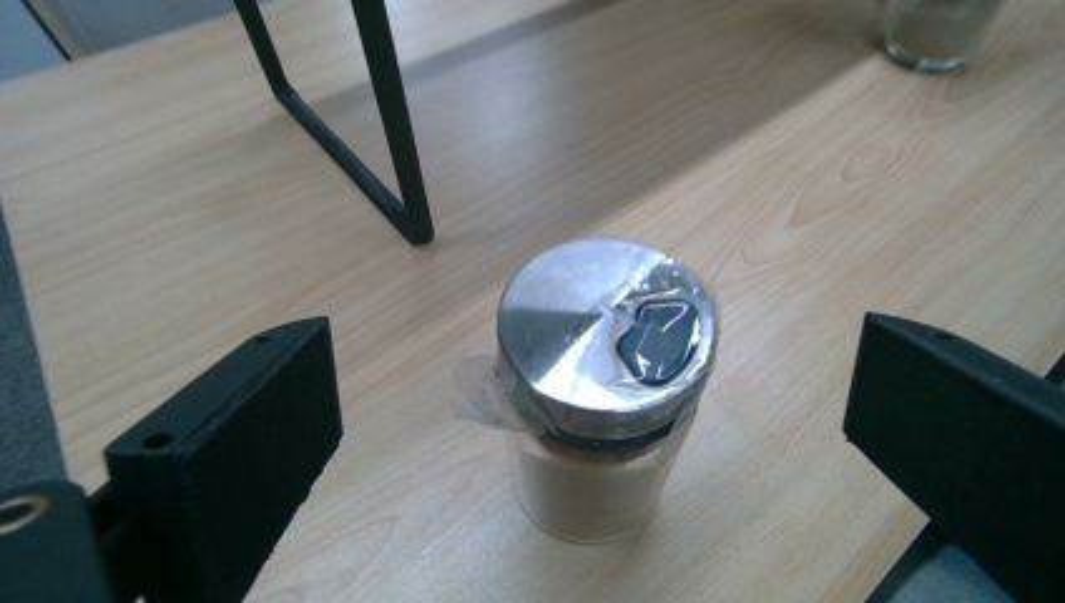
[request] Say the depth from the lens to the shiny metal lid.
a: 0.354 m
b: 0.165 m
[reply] b
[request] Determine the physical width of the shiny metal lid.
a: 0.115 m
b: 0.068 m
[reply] b
